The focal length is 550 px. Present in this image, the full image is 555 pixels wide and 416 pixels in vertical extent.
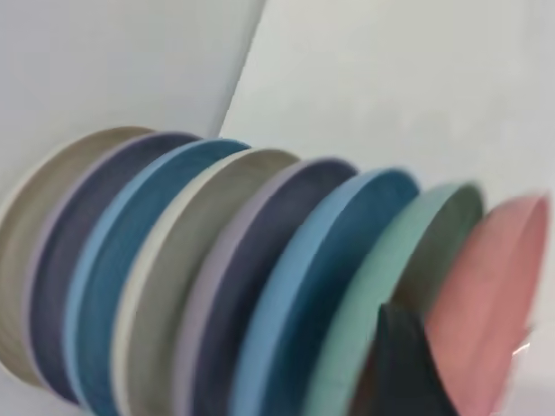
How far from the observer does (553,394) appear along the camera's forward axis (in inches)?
14.15

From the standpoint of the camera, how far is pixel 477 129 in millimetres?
437

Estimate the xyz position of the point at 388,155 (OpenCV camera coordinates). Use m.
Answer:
(0.094, -0.045, 0.466)

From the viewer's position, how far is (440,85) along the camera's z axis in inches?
18.18

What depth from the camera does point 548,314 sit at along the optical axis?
375 mm

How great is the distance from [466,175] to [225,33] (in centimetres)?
26.4

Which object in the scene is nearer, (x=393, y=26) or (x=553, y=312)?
(x=553, y=312)

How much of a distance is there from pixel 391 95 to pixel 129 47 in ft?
0.72

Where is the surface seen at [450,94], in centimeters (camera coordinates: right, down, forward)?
(14.2, -9.3, 45.6)

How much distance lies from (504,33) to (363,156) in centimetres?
14.7

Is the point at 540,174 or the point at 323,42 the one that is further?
the point at 323,42

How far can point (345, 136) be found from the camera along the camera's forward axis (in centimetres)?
49.1

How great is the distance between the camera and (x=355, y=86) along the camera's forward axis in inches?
19.69

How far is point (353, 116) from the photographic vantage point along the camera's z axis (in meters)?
0.49

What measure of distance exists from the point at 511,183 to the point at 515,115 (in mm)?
55

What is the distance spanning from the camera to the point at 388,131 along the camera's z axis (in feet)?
1.55
